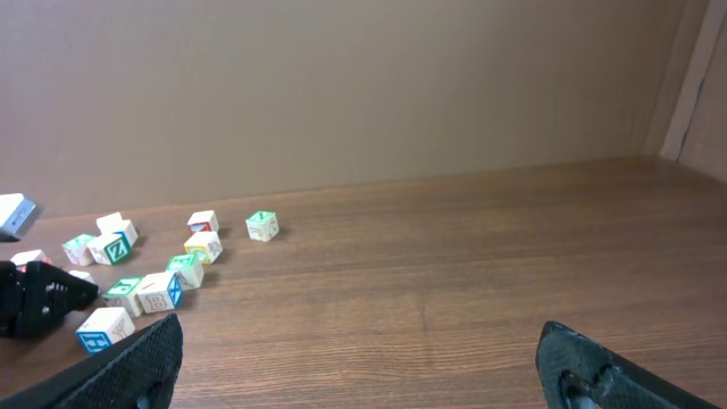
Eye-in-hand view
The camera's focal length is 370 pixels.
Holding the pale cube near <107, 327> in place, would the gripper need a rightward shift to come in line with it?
No

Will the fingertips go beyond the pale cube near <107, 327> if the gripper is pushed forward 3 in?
No

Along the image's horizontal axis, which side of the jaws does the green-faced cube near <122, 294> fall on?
Left

